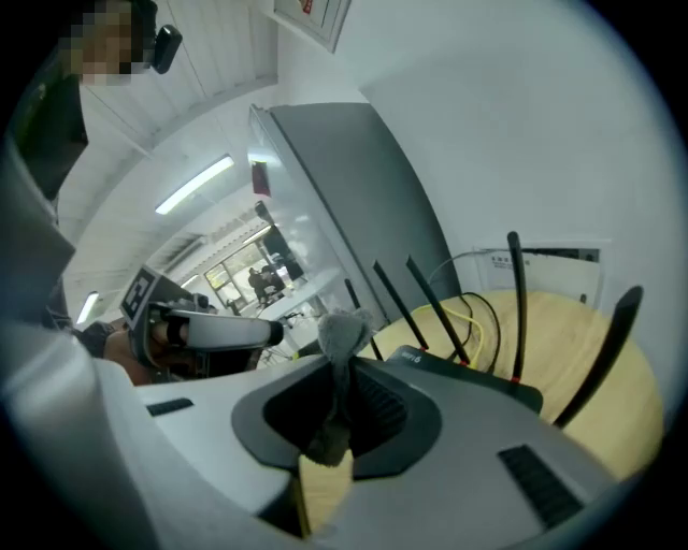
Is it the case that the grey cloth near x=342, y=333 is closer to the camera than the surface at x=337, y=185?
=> yes
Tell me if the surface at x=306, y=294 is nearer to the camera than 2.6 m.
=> yes
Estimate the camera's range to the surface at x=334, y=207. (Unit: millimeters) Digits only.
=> 458
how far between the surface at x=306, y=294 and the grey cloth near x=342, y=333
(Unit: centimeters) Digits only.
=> 111.4
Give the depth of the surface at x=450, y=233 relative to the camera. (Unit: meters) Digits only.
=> 0.446
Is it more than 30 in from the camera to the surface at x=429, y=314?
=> no
